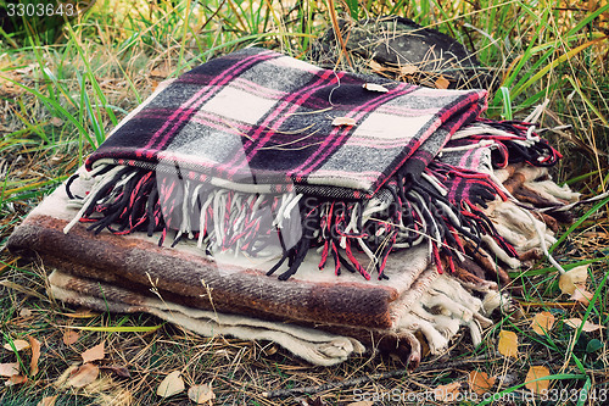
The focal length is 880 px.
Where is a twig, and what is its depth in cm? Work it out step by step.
Pixel: (372, 378)
Opposite edges: (262, 395), (489, 359)
Size in pixels = sqrt((489 - 262)^2 + (395 - 359)^2) = 230 px
Physical size: about 21.4 cm
Depth = focal length * physical size / size in pixels = 880 * 21.4 / 230 = 81.9 cm
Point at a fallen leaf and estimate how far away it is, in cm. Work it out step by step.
Pixel: (34, 355)
Opposite edges: (33, 376), (34, 338)
Size in pixels = sqrt((34 - 33)^2 + (376 - 338)^2) = 38 px
Physical size: about 3.8 cm
Depth = focal length * physical size / size in pixels = 880 * 3.8 / 38 = 88.0 cm
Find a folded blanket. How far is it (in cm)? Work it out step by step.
Pixel: (301, 210)
Opposite edges: (14, 234), (569, 195)
Size in pixels = sqrt((569 - 14)^2 + (234 - 195)^2) = 556 px
Physical size: about 57.0 cm
Depth = focal length * physical size / size in pixels = 880 * 57.0 / 556 = 90.2 cm
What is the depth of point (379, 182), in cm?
84.8
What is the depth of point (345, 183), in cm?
84.2
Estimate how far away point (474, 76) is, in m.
1.173
